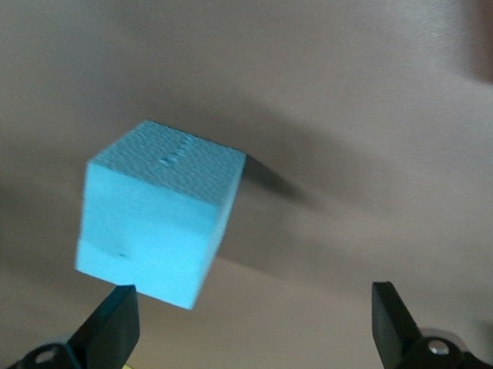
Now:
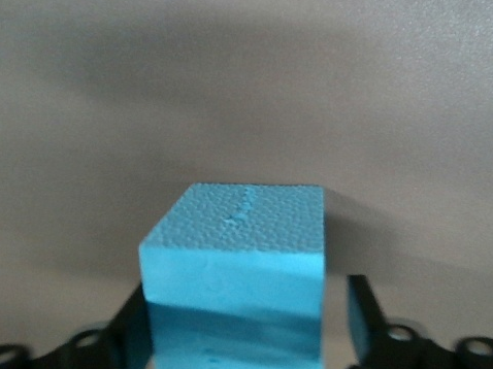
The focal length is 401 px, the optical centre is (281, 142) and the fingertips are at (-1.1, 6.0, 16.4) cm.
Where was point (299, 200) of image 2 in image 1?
[223, 160]
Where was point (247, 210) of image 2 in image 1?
[179, 156]
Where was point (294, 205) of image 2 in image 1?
[217, 163]
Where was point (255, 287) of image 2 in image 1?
[167, 217]
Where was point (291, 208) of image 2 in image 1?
[213, 165]
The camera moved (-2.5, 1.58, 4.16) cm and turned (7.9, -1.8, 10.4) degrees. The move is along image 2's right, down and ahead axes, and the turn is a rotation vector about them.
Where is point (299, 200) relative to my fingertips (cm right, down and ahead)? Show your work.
In image 1: (223, 160)
Lens distortion: small
With the camera's turn undone = (223, 160) rotated by (-7.9, 1.8, -10.4) degrees = (244, 225)
Parallax in x = 244 - 299 = -55 px
Pixels from centre = 244 - 281 = -37 px
Depth = (focal length * move right - pixels from centre * move ahead) / parallax = (401 * (-2.5) - (-37) * 4.16) / (-55) = (-1002.5 - (-153.92)) / (-55) = -848.58 / (-55) = 15.4 cm
Right of the camera = (x - centre x) * depth / focal length = (299 - 281) * 15.4 / 401 = 0.7 cm
Down from the camera = (y - centre y) * depth / focal length = (200 - 142) * 15.4 / 401 = 2.2 cm
Offset = (right, down, depth) - fingertips = (0.7, 2.2, 15.4) - (-1.1, 6.0, 16.4) = (1.8, -3.8, -1.0) cm
Would the fingertips close on that exact spot? no
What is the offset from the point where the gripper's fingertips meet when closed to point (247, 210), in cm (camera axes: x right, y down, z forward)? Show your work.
In image 1: (179, 156)
Lens distortion: small
With the camera's turn undone = (179, 156) rotated by (-7.9, 1.8, -10.4) degrees = (200, 229)
Parallax in x = 200 - 247 = -47 px
Pixels from centre = 200 - 281 = -81 px
Depth = (focal length * move right - pixels from centre * move ahead) / parallax = (401 * (-2.5) - (-81) * 4.16) / (-47) = (-1002.5 - (-336.96)) / (-47) = -665.54 / (-47) = 14.2 cm
Right of the camera = (x - centre x) * depth / focal length = (247 - 281) * 14.2 / 401 = -1.2 cm
Down from the camera = (y - centre y) * depth / focal length = (210 - 142) * 14.2 / 401 = 2.4 cm
Offset = (right, down, depth) - fingertips = (-1.2, 2.4, 14.2) - (-1.1, 6.0, 16.4) = (-0.1, -3.6, -2.2) cm
Would the fingertips close on that exact spot? no
